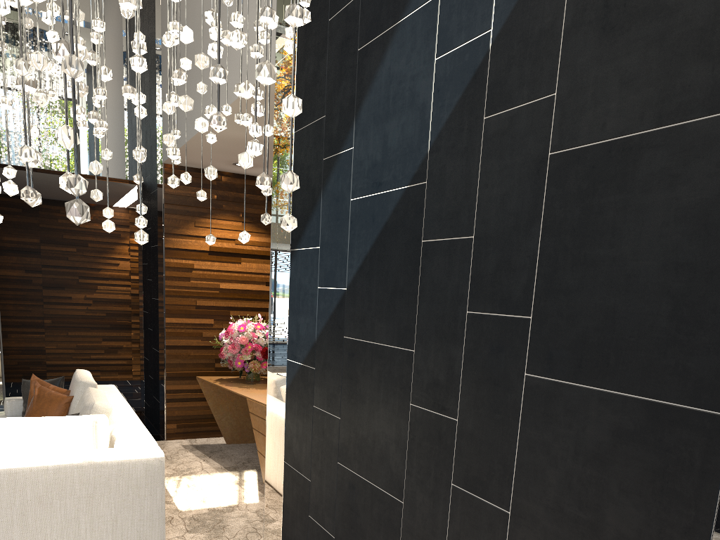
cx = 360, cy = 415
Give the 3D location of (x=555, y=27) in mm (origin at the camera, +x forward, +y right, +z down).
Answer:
(1489, 479, -953)

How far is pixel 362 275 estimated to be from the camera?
242 centimetres

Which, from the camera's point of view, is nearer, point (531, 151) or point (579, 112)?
point (579, 112)

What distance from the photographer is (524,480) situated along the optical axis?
5.44ft

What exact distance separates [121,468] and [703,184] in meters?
3.13

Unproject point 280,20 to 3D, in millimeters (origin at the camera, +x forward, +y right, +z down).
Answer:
(3059, -399, -1996)

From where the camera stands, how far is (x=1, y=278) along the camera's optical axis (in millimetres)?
9120

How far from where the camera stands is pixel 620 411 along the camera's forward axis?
137 cm

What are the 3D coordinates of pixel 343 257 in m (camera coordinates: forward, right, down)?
(2.56, -0.07, -0.67)

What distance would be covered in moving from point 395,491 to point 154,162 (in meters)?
5.47

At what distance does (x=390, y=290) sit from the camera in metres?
2.23

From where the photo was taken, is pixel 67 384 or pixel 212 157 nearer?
pixel 212 157

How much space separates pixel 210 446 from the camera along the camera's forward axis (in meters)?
6.32

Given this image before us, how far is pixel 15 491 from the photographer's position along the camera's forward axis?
127 inches

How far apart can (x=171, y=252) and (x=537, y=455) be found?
5.39m

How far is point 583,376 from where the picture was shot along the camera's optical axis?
1459 millimetres

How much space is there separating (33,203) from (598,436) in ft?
4.88

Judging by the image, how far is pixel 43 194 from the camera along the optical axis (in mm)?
8710

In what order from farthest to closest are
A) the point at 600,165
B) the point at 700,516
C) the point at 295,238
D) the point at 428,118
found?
the point at 295,238 > the point at 428,118 > the point at 600,165 > the point at 700,516

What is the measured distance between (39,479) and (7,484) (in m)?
0.15

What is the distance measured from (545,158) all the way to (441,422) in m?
0.84

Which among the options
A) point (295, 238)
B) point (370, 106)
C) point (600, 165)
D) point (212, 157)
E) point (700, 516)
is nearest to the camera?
point (700, 516)

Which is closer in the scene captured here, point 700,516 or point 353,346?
point 700,516
